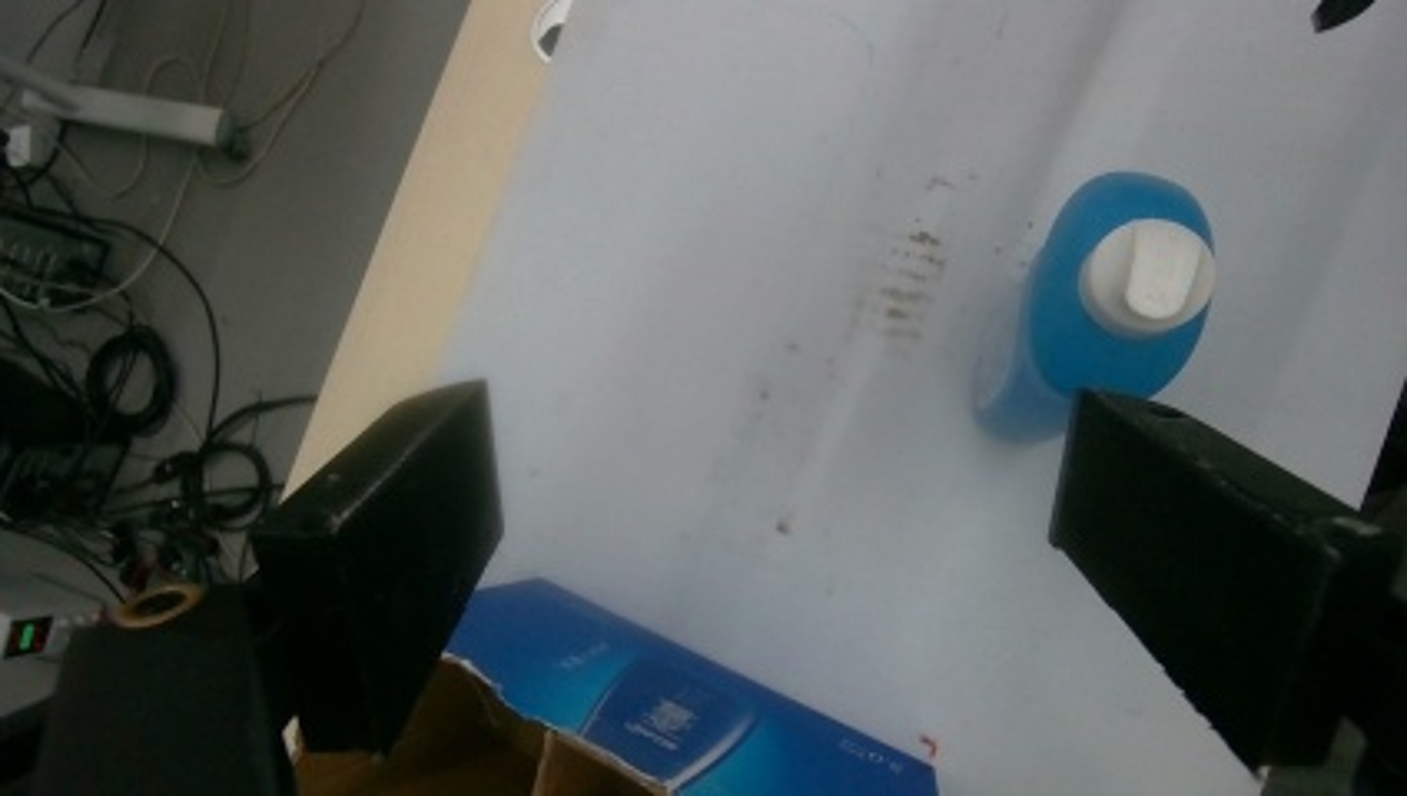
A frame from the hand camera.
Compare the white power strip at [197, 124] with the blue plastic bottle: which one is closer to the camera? The blue plastic bottle.
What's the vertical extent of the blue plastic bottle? 194 millimetres.
